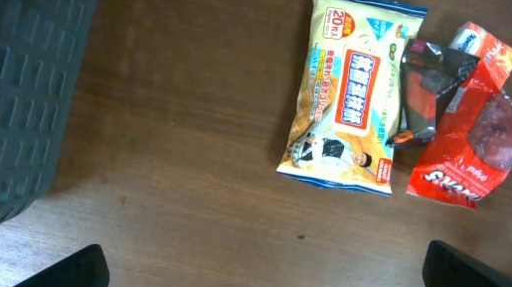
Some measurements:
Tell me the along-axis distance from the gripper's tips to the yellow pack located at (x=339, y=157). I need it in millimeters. About 246 millimeters.
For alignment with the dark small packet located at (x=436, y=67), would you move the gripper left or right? Right.
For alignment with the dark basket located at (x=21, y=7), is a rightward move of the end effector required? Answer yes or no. No.
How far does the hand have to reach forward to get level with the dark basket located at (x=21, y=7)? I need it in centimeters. About 20.0 centimeters.
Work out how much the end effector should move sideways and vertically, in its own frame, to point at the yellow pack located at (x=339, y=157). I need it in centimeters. Right 7.8 centimeters; down 9.6 centimeters.
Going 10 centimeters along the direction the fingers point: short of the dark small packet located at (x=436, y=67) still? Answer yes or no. Yes.
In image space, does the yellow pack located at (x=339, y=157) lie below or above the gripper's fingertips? Above.
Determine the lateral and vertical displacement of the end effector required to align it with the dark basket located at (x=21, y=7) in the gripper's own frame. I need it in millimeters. Left 193 millimeters; up 60 millimeters.
